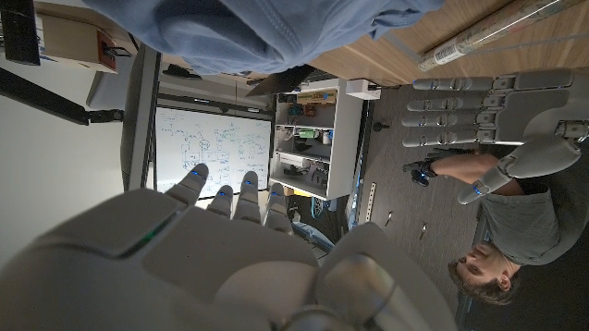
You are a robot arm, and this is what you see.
Q: If I'm looking through this camera, how far away is the hoodie near (259, 31), in m?
A: 0.11 m
Q: Depth of the surface at (353, 146) from the viewer, in m?
A: 1.97 m
Q: how about the surface at (337, 128), is it farther than 3.8 m from the camera
Yes or no?
A: no
Q: From where the camera stands, is the surface at (150, 104) or the surface at (310, 235) closer?
A: the surface at (150, 104)
Q: Camera-to-surface at (378, 164) range, in m?
A: 1.94 m
Q: Depth to the surface at (390, 220), please. Give it in m.
A: 1.88 m
Q: Depth to the surface at (192, 125), please. Give it in m.
A: 1.77 m
